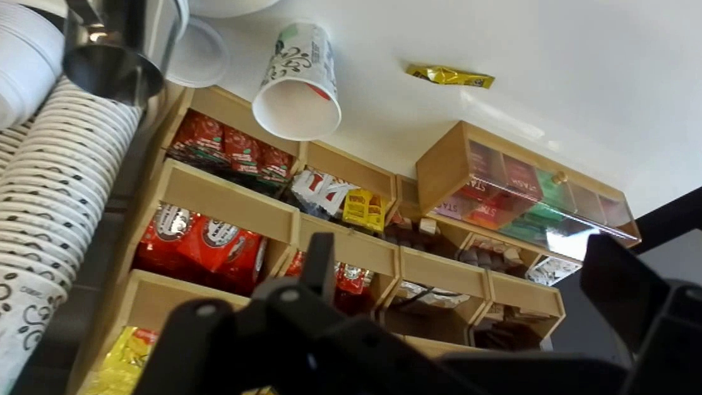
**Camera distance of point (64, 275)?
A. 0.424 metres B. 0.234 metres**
A.

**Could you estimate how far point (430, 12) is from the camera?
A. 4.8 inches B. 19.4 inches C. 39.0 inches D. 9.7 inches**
B.

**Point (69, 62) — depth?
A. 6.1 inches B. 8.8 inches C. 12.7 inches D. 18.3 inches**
C.

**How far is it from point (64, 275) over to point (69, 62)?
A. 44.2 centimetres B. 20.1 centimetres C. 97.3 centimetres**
B.

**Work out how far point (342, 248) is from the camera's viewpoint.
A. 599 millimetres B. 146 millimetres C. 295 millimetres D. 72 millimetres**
A.

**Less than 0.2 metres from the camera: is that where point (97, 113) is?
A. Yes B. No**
B.

